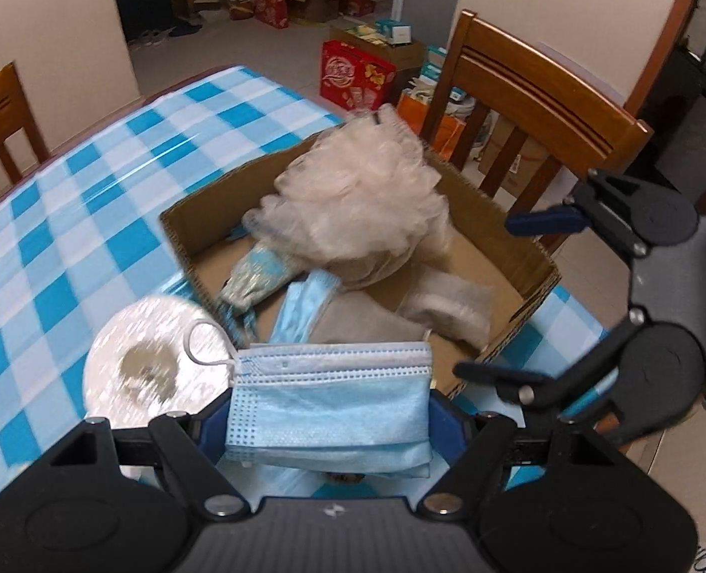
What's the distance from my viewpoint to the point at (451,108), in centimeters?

~140 cm

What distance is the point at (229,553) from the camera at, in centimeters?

~4 cm

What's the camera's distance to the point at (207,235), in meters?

~0.32 m

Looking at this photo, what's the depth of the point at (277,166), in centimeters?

~32 cm

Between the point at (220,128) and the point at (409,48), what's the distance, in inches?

~58 in

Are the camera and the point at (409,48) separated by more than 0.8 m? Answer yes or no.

yes

